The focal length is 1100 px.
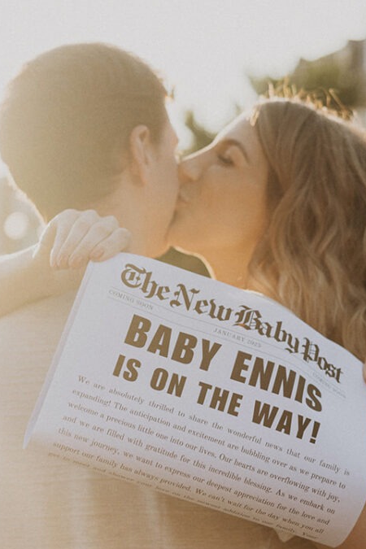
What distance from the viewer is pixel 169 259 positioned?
5.08 m

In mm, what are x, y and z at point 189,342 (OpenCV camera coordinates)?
(7, 73, 1191)

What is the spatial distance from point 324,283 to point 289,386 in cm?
45

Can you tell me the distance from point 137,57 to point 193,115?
35778mm

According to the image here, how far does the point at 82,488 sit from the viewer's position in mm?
1276

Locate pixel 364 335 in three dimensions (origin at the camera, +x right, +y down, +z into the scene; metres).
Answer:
(0.26, 0.09, 1.58)

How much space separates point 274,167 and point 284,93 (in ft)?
1.90

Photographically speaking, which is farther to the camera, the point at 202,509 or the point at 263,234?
the point at 263,234

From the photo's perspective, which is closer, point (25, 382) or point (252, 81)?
point (25, 382)

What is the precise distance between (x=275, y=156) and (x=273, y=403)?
740 millimetres

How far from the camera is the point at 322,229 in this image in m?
1.72

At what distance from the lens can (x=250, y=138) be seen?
1.89m

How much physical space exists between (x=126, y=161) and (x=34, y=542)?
496 mm

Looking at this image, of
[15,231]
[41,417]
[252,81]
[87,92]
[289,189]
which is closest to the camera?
[41,417]

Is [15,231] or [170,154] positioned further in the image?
[15,231]

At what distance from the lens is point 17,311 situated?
144 cm

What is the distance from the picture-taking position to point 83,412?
1.14 metres

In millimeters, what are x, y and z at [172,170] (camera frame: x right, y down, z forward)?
(-13, -143, 1548)

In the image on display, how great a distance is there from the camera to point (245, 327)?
122 centimetres

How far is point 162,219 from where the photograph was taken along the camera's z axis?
5.06 feet

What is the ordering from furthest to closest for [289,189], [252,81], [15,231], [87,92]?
[252,81]
[15,231]
[289,189]
[87,92]

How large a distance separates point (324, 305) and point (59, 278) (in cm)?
41

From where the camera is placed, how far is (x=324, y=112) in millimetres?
1913
